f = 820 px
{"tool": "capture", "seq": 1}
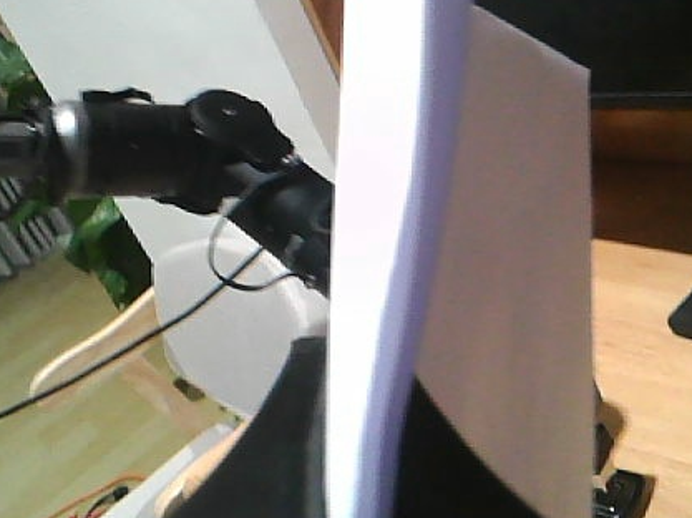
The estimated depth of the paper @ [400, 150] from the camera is 8.7 cm.
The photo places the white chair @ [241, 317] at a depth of 113.3 cm.
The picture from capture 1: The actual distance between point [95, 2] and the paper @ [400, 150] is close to 111.2 cm.
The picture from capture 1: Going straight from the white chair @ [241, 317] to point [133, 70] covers 36.9 cm.
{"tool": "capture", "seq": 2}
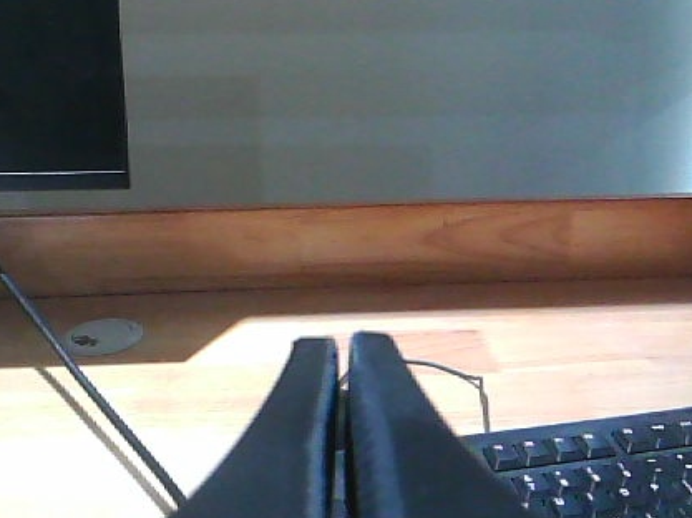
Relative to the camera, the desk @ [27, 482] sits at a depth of 51.4 cm.
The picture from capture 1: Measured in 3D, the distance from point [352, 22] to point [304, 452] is 4.9 cm.
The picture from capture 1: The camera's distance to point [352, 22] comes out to 9.7 cm.
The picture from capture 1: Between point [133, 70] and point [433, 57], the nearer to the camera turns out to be point [433, 57].
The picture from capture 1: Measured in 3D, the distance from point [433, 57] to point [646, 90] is 52.1 cm.
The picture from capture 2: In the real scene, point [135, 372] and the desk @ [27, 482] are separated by 13.6 cm, point to point.
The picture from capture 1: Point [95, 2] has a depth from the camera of 109.0 cm.
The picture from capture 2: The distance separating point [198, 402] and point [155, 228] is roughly 21.2 cm.
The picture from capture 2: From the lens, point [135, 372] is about 63.7 cm away.
